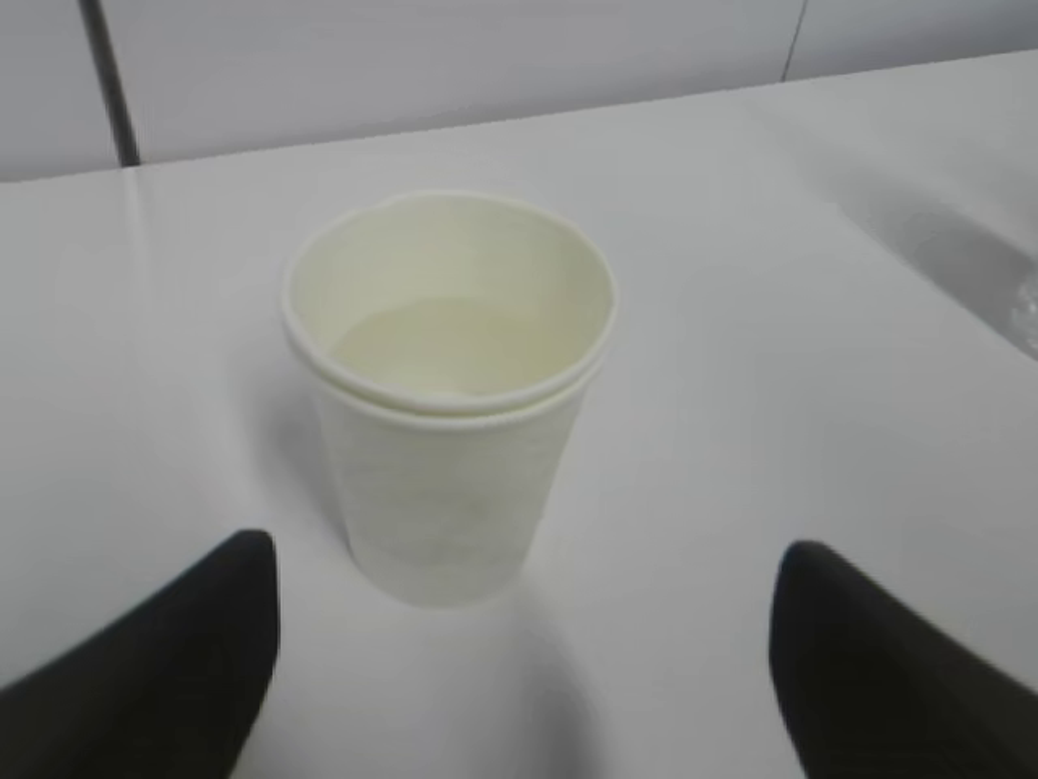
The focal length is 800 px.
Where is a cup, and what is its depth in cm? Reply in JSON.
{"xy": [448, 315], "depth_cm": 19.9}
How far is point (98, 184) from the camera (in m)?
0.34
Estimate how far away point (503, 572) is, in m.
0.20
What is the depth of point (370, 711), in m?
0.18
